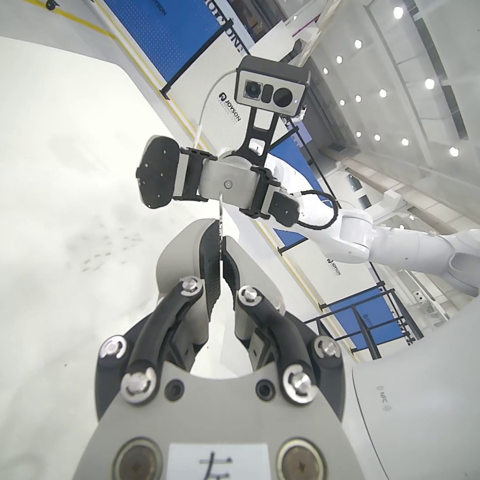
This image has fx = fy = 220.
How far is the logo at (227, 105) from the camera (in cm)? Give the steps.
True span ~ 39.6 cm
Edge pixels: (220, 93), (238, 121)
Span in the image = sqrt((238 - 220)**2 + (121 - 93)**2) = 33 px
Depth = focal length * true span / span in the image = 220 * 39.6 / 33 = 264.0 cm
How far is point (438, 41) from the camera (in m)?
3.819
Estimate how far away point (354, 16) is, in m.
5.219
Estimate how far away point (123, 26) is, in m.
2.415
